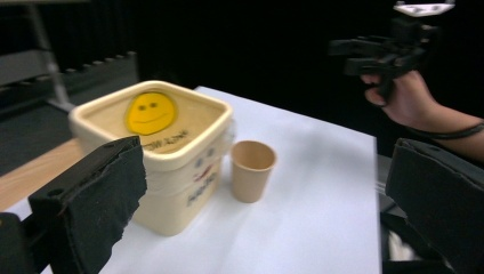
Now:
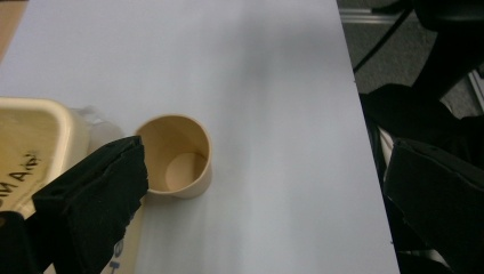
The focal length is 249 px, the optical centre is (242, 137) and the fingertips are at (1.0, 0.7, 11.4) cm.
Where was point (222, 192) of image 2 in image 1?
[264, 208]
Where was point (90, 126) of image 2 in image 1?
[225, 128]
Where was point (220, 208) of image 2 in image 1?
[259, 216]
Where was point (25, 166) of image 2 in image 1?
[174, 138]
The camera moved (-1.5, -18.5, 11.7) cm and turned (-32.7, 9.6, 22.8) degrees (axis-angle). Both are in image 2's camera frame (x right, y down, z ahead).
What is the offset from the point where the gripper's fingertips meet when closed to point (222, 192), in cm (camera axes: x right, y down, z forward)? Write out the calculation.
Same point in image 1: (264, 208)
Lens distortion: small
Without the rotation = (264, 208) rotated by (32.7, -9.6, -22.8) degrees = (219, 60)
Shift in y = 60 − 192 = -132 px
Pixels from centre = 60 − 137 = -77 px
Depth = (focal length × move down − pixels from centre × move ahead) ÷ shift = (249 × (-18.5) − (-77) × 11.7) ÷ (-132) = (-4606.5 − (-900.9)) ÷ (-132) = -3705.6 ÷ (-132) = 28.1 cm
Right of the camera = (x − centre x) × depth ÷ focal length = (222 − 242) × 28.1 ÷ 249 = -2.3 cm
Down from the camera = (y − centre y) × depth ÷ focal length = (192 − 137) × 28.1 ÷ 249 = 6.2 cm
From the fingertips = (right, down, depth) − fingertips = (-2.3, 6.2, 28.1) − (1.0, 0.7, 11.4) = (-3.3, 5.5, 16.7) cm
If I closed now, would that point be between the fingertips? no
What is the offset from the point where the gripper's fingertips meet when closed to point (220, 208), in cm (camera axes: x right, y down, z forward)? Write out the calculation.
Same point in image 1: (259, 216)
Lens distortion: small
Without the rotation = (259, 216) rotated by (32.7, -9.6, -22.8) degrees = (218, 69)
Shift in y = 69 − 208 = -139 px
Pixels from centre = 69 − 137 = -68 px
Depth = (focal length × move down − pixels from centre × move ahead) ÷ shift = (249 × (-18.5) − (-68) × 11.7) ÷ (-139) = (-4606.5 − (-795.6)) ÷ (-139) = -3810.9 ÷ (-139) = 27.4 cm
Right of the camera = (x − centre x) × depth ÷ focal length = (220 − 242) × 27.4 ÷ 249 = -2.4 cm
Down from the camera = (y − centre y) × depth ÷ focal length = (208 − 137) × 27.4 ÷ 249 = 7.8 cm
From the fingertips = (right, down, depth) − fingertips = (-2.4, 7.8, 27.4) − (1.0, 0.7, 11.4) = (-3.4, 7.1, 16.0) cm
If I closed now, would that point be between the fingertips? no
